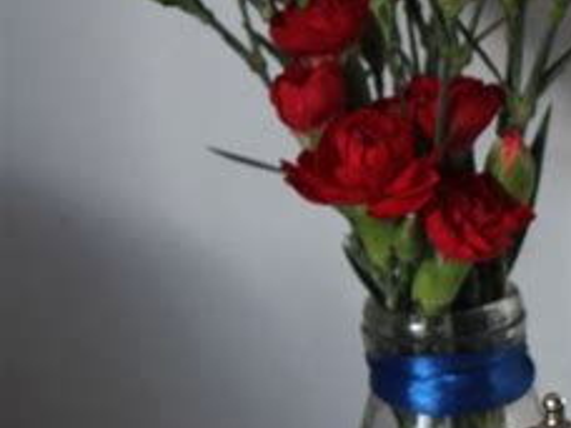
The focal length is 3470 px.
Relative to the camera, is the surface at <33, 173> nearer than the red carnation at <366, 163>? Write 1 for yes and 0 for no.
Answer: 0
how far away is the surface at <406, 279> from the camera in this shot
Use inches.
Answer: 44.9
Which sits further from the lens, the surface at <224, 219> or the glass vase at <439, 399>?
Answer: surface at <224, 219>
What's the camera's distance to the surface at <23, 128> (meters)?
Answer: 1.348
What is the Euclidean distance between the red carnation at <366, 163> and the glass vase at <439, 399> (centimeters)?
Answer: 9.6
